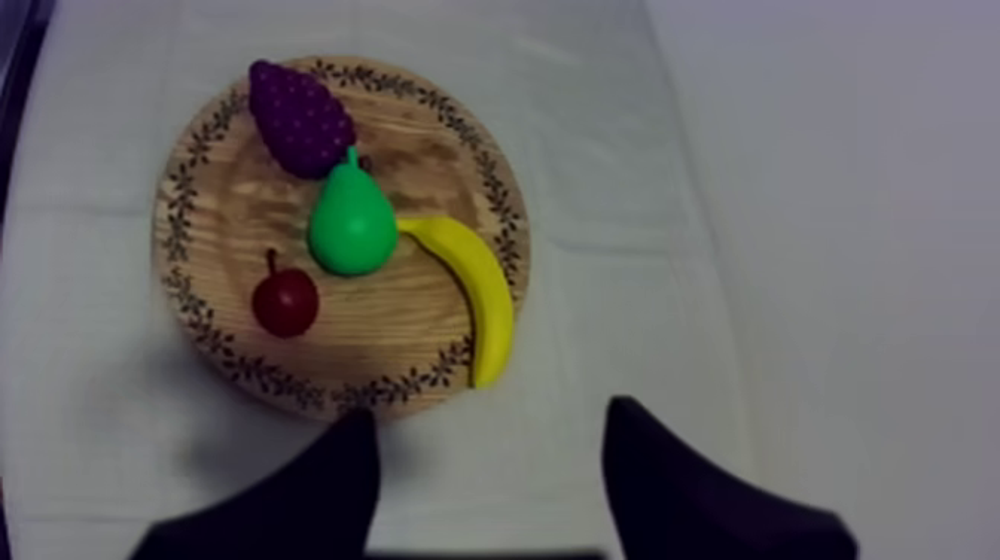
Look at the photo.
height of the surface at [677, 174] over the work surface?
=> It's 0.0 cm up.
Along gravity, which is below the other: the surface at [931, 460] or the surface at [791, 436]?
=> It's the surface at [791, 436].
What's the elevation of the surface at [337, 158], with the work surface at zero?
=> It's 3.2 cm up.
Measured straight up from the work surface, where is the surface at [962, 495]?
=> Its height is 23.5 cm.
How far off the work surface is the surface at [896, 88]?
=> It's 25.4 cm up.
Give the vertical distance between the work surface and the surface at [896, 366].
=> It's 18.2 cm up.
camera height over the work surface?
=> The camera is at 41.8 cm.
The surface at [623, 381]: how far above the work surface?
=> Its height is 0.0 cm.
